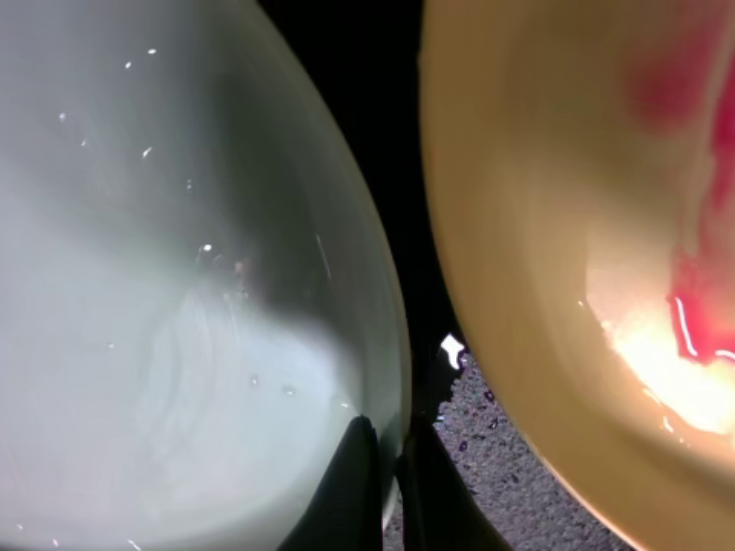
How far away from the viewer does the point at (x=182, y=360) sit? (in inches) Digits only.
4.2

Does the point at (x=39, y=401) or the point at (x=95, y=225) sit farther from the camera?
point at (x=39, y=401)

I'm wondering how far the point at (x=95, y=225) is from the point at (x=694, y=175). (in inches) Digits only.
4.0

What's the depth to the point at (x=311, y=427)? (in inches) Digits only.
4.2

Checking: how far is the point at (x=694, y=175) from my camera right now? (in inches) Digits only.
2.9

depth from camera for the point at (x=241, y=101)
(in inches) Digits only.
3.2

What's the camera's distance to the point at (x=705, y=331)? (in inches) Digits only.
3.3

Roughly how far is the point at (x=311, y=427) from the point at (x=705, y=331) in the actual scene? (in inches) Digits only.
3.0

